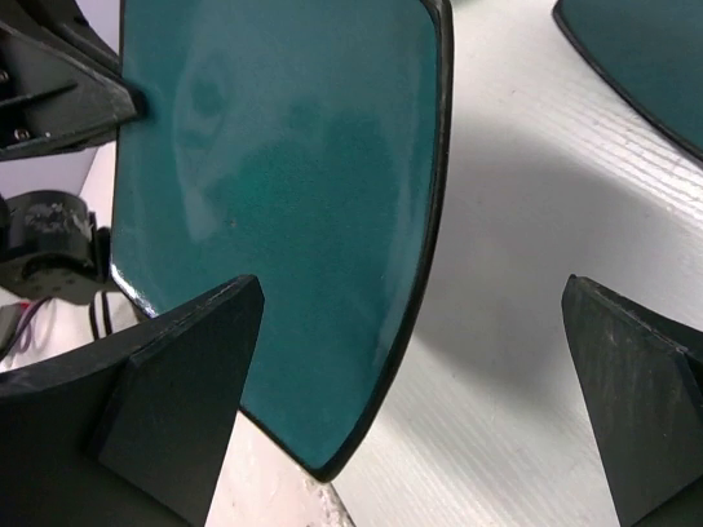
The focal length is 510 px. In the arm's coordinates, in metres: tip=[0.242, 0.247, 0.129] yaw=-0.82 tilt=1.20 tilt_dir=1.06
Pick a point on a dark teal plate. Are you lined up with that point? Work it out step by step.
Dark teal plate: at (288, 56)
Where the gripper would land if it went straight down: (409, 286)
Offset right in the image ≈ -0.028 m
Offset up in the image ≈ 0.074 m
Image right, in the arm's axes = (cos(yaw), sin(yaw)) = (cos(-0.82), sin(-0.82)) = (0.682, -0.731)
Image up, in the arm's axes = (-sin(yaw), cos(yaw)) = (0.731, 0.682)
Move = offset right * image right + offset up * image up = -0.028 * (0.682, -0.731) + 0.074 * (0.731, 0.682) = (0.035, 0.071) m
Goal = tip + move = (0.242, 0.247) + (0.035, 0.071) = (0.277, 0.318) m
Length of the move = sqrt(0.035^2 + 0.071^2) = 0.079 m
Lined up (within 0.02 m)? 0.079 >= 0.02, so no
